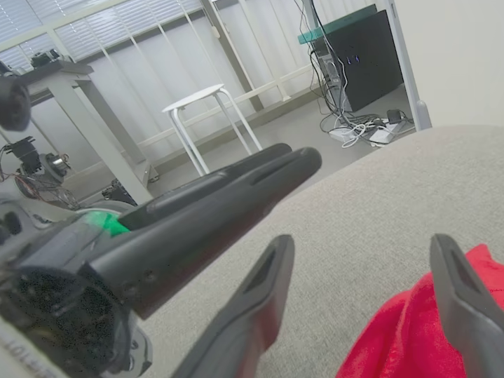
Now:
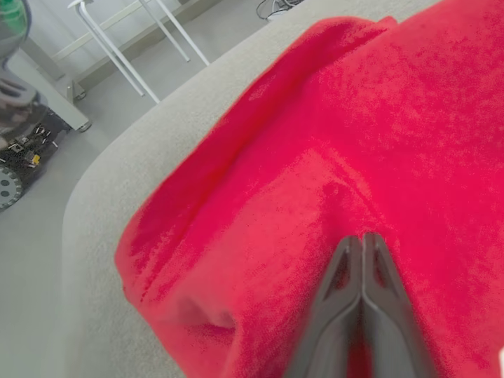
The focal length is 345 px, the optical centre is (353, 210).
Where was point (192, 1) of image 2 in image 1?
[265, 110]
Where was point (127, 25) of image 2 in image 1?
[207, 124]
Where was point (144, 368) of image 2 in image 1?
out of view
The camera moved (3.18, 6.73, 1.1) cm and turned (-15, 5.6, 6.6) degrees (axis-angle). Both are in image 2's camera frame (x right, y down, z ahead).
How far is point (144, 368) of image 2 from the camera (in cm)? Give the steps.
Match in image 1: out of view, so can't triangulate
Estimated depth ~ 15.4 cm
